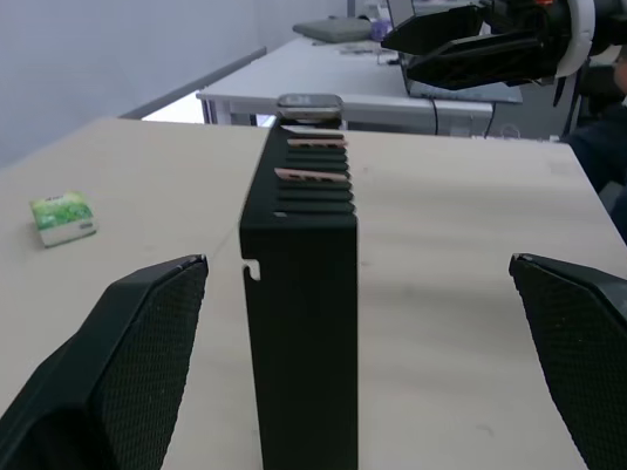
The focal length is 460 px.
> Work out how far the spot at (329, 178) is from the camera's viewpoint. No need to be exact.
8 inches or so.
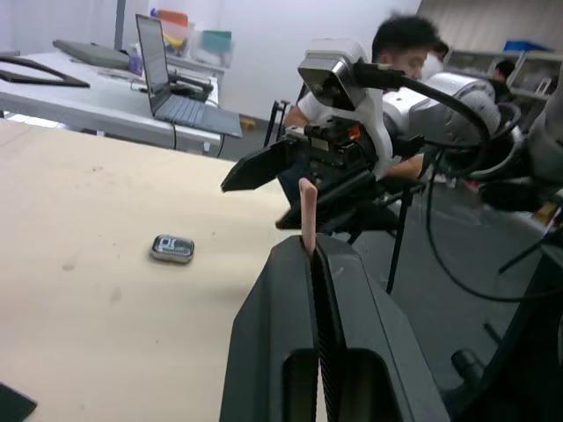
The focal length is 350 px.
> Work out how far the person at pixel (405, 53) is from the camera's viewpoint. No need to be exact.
35 inches or so.
